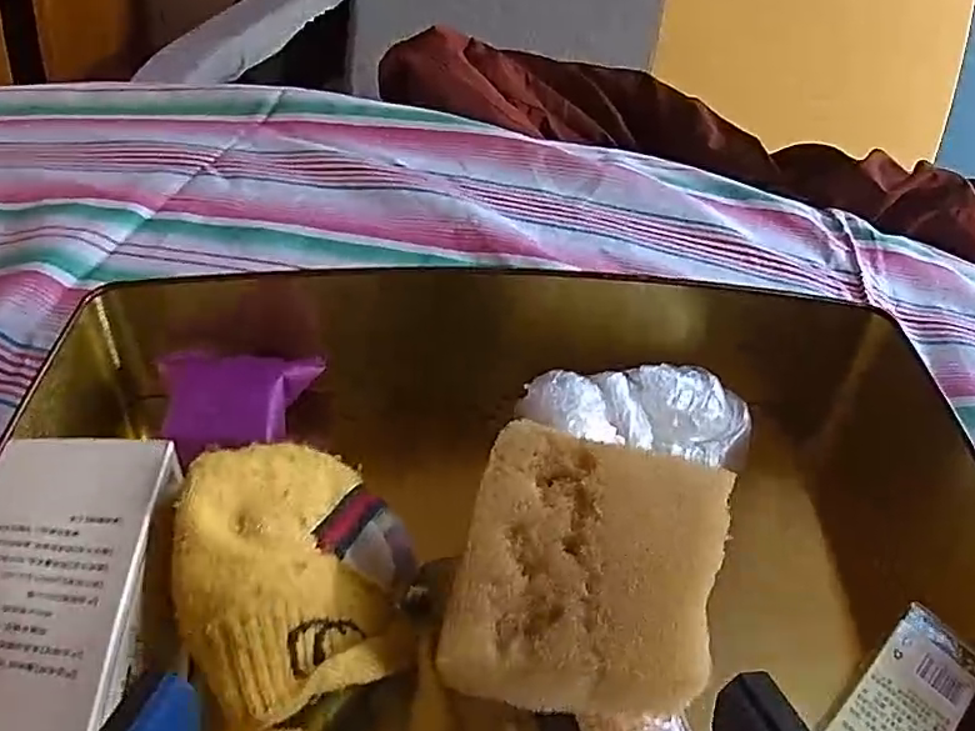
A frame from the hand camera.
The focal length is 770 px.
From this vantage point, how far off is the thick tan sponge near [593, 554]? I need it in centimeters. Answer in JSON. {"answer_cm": 16.8}
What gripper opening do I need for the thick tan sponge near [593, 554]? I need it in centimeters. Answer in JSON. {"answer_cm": 5.5}
